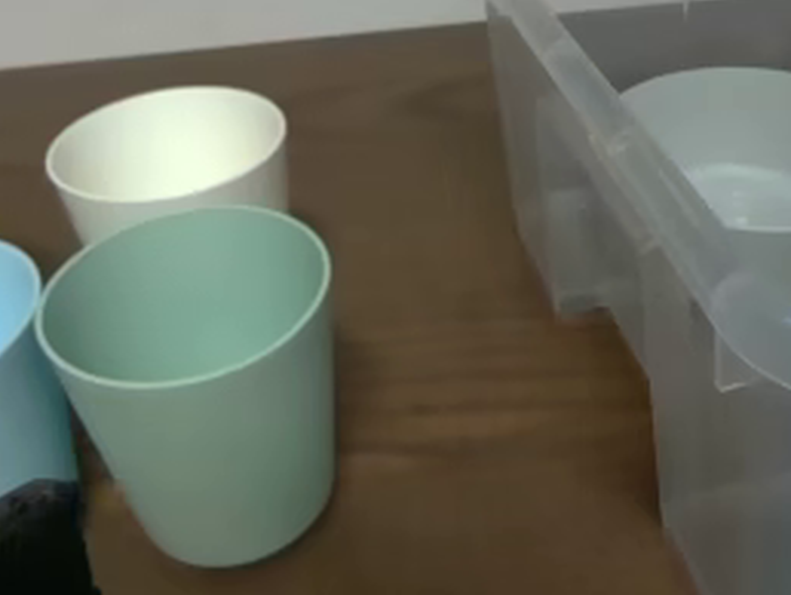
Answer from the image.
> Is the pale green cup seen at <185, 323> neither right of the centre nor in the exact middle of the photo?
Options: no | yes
yes
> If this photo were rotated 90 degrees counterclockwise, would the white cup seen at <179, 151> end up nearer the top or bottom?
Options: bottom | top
bottom
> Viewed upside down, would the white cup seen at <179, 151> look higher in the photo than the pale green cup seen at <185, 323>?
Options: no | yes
no
